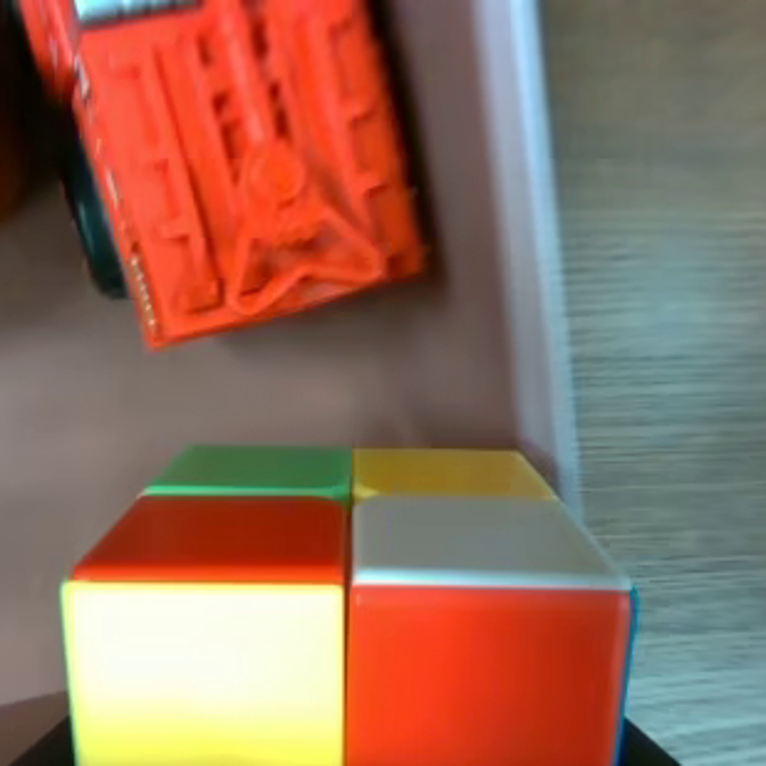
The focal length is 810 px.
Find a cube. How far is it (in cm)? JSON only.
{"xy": [492, 596], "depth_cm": 7.4}
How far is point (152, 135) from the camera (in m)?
0.118
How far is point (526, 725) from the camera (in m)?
0.076
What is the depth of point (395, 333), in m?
0.206
